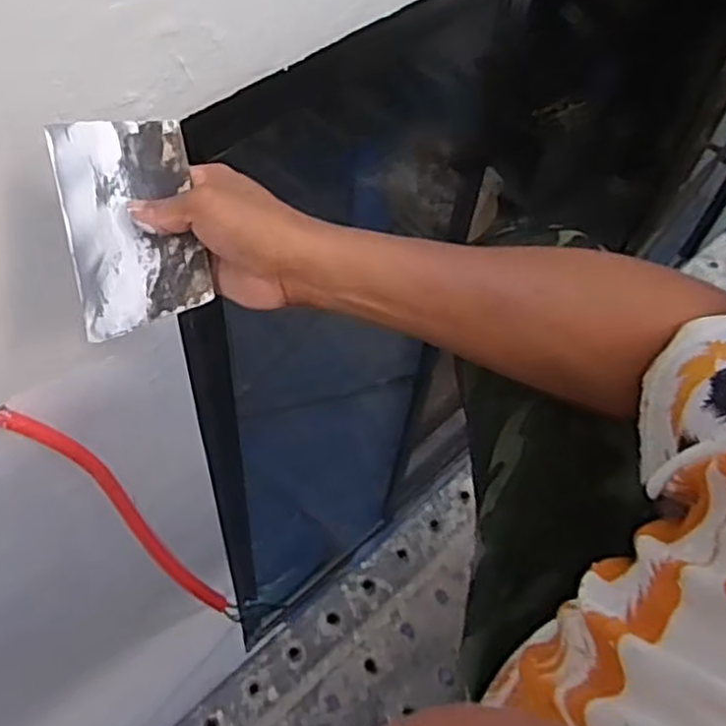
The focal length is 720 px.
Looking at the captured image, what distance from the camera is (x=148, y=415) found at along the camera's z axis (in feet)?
3.38

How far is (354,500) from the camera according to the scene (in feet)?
9.03

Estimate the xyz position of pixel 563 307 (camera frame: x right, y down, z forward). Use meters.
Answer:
(0.107, -0.035, 0.436)

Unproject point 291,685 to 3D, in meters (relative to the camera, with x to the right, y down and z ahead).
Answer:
(-0.080, 0.310, 0.775)

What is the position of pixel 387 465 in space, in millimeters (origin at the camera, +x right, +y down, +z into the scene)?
(57, 340, 2693)

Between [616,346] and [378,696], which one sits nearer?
[616,346]

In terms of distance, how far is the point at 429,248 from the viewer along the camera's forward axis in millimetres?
427

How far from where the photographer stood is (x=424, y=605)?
0.84m

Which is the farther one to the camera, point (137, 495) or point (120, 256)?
point (137, 495)

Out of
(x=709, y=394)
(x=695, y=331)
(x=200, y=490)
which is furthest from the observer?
(x=200, y=490)

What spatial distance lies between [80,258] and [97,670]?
1.19 metres

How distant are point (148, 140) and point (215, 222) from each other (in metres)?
0.08

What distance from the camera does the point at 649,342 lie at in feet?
1.43

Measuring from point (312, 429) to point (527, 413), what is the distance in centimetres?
230.0

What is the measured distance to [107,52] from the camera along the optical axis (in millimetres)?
545

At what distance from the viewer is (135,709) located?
61.83 inches

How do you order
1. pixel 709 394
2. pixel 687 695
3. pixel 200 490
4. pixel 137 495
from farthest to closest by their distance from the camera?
pixel 200 490, pixel 137 495, pixel 709 394, pixel 687 695

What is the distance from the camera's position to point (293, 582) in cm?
281.4

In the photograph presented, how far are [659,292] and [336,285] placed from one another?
6.90 inches

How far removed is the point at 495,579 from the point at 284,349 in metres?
2.28

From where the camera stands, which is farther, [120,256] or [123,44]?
[123,44]

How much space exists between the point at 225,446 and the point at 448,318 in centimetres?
95.1

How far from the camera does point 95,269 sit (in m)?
0.46
